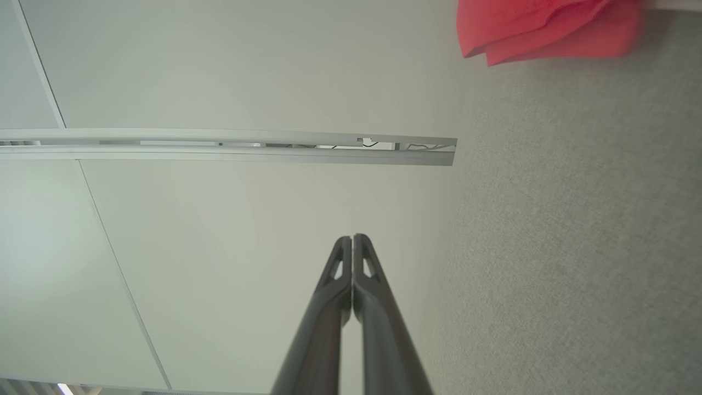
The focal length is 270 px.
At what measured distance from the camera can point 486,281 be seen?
0.258 m

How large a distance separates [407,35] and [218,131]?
0.477 metres

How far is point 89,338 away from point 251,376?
23.30 inches

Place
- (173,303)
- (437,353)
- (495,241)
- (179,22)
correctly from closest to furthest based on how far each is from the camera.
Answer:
(495,241) → (437,353) → (179,22) → (173,303)

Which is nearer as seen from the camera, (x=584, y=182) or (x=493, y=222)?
(x=584, y=182)

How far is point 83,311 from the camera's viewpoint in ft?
2.893

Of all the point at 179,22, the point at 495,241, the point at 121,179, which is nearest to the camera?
the point at 495,241

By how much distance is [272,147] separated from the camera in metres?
0.641

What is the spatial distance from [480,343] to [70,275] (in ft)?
3.810

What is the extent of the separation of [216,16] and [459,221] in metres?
0.655

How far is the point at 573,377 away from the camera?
6.05 inches

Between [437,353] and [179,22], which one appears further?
[179,22]

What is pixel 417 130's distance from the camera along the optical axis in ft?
2.144

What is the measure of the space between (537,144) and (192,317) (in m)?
1.037

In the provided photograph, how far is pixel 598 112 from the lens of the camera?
0.147 metres

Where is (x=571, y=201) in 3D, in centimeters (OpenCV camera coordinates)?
(13.4, -1.1, 16.2)

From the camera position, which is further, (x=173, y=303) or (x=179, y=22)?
(x=173, y=303)

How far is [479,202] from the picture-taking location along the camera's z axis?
11.50 inches

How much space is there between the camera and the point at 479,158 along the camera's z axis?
300mm

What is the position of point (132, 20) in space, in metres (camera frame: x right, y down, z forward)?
(-0.479, -0.437, 0.570)

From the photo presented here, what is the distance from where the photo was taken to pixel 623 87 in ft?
0.435

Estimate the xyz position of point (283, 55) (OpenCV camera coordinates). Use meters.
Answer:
(-0.151, -0.367, 0.601)

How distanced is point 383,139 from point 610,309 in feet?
1.904
